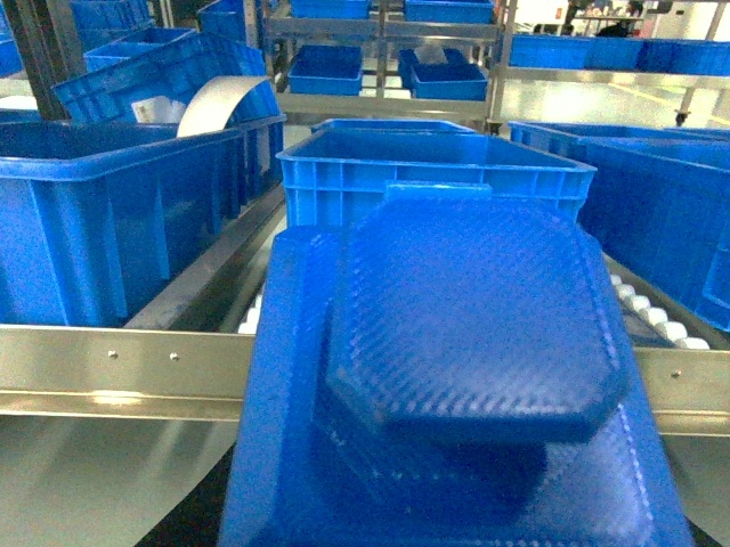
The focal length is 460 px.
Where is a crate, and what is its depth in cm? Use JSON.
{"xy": [340, 171], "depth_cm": 44.2}
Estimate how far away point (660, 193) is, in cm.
59.6
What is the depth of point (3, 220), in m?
0.381
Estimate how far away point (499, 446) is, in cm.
7.6
